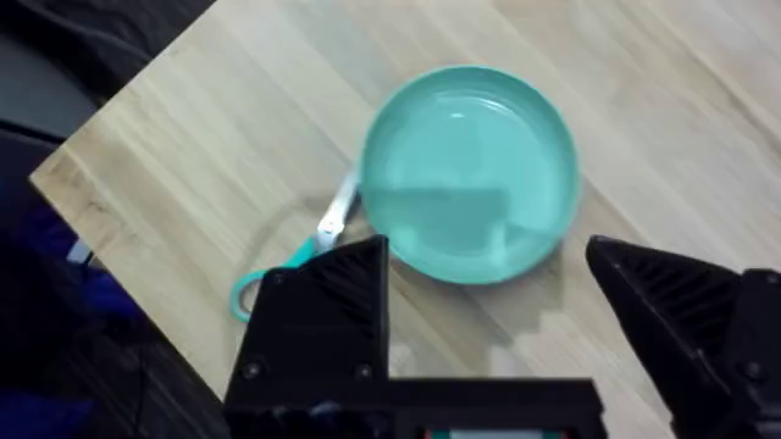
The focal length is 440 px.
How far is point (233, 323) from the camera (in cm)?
38.5
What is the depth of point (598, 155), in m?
0.38
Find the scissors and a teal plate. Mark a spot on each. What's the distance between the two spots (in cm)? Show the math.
Scissors: at (311, 244), depth ≈ 38.5 cm
Teal plate: at (470, 171), depth ≈ 38.7 cm
Offset across the image ≈ 15.2 cm
Depth offset = 38.7 − 38.5 = 0.2 cm
Total distance = √(offset across the image² + depth offset²) = √(15.2² + 0.2²) = 15.2 cm
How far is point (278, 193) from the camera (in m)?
0.39
